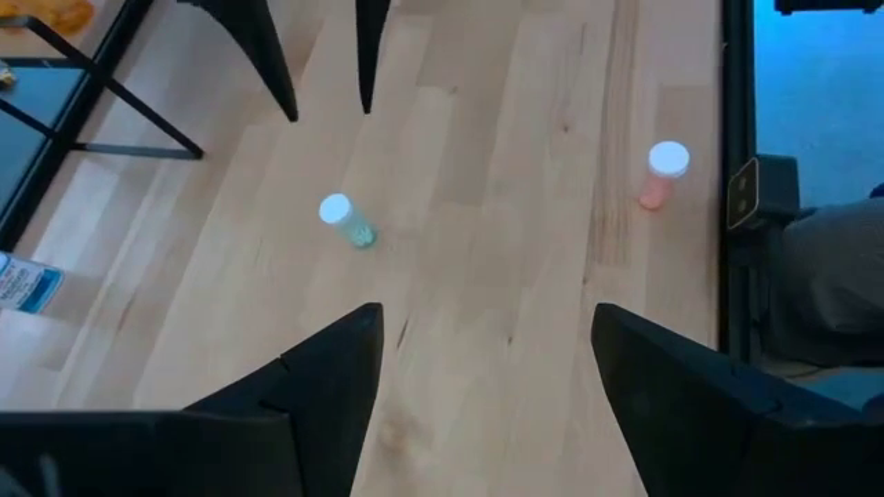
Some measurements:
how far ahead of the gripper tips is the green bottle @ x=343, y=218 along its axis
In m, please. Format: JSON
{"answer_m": 0.245}
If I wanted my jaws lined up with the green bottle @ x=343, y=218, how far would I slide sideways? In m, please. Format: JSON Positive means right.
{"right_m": -0.092}
